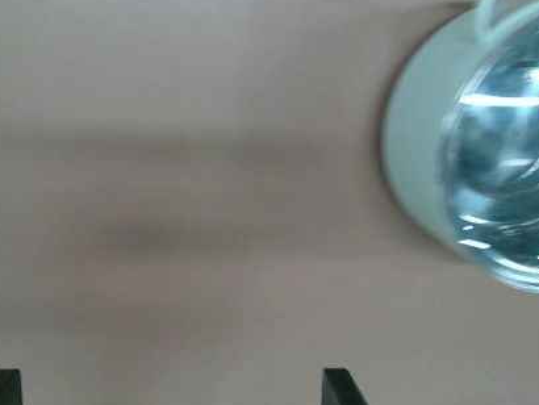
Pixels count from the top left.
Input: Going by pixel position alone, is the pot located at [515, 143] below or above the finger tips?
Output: above
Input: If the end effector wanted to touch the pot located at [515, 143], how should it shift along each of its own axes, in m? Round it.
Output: right: 0.30 m, then up: 0.08 m, then forward: 0.32 m
